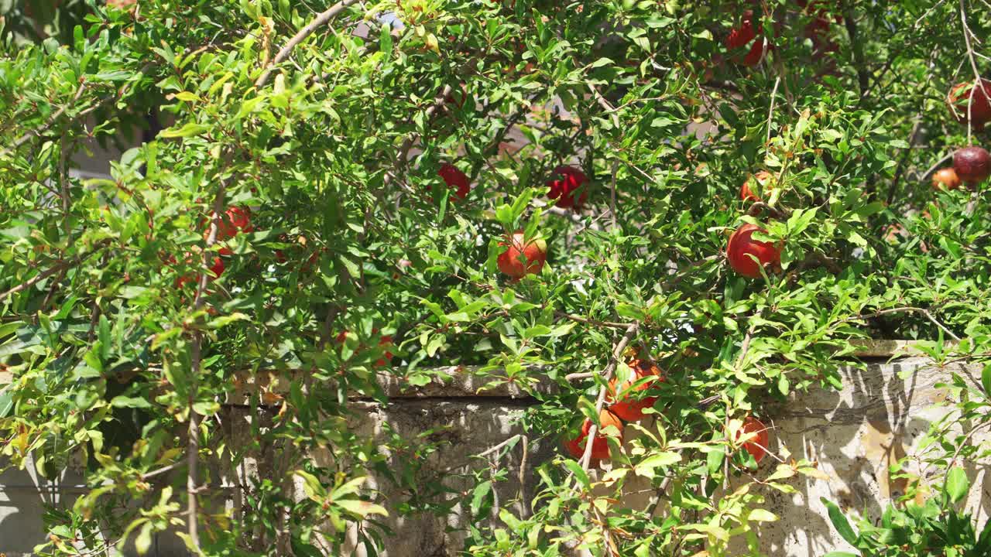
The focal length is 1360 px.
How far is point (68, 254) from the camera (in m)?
1.646
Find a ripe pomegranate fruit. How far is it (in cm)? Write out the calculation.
Position in the image: (627, 391)
Edges: (616, 415), (653, 363)
Apparent span = √((653 − 616)² + (415 − 363)²) = 64 px
Physical span ≈ 9.1 cm
Depth = focal length × physical span / apparent span = 1360 × 9.1 / 64 = 193.4 cm
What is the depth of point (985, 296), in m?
1.935
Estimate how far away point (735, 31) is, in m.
2.268
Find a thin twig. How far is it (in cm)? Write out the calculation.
Position in the image: (195, 374)
Edges: (192, 547), (222, 182)
Apparent span = √((222 − 192)² + (547 − 182)²) = 366 px
Physical span ≈ 43.8 cm
Depth = focal length × physical span / apparent span = 1360 × 43.8 / 366 = 162.8 cm
